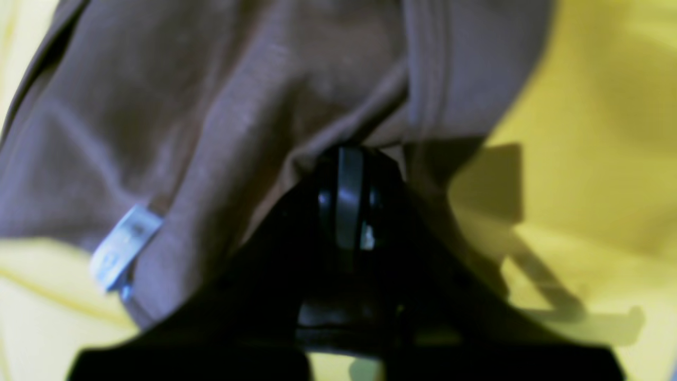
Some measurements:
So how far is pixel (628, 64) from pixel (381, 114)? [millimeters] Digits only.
97

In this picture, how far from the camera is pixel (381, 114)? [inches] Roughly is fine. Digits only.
5

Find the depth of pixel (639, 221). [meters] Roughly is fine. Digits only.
0.11

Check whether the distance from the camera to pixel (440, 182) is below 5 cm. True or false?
false

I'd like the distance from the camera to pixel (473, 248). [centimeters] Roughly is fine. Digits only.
12

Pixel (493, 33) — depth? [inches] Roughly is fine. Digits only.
4

